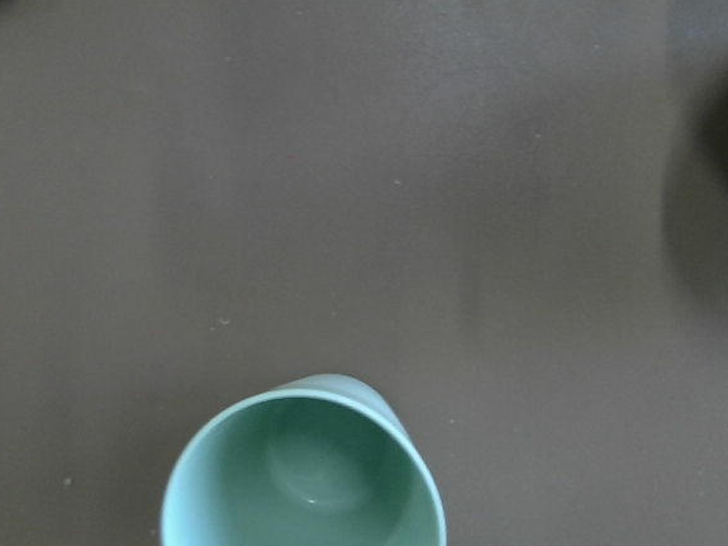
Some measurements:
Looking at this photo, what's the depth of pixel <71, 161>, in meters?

0.244 meters

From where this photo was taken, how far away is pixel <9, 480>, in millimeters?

246 millimeters

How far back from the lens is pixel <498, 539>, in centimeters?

23.8 centimeters

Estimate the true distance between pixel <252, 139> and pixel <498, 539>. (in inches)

7.5 inches

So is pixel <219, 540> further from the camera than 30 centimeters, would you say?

no

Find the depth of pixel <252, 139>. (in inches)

9.5 inches

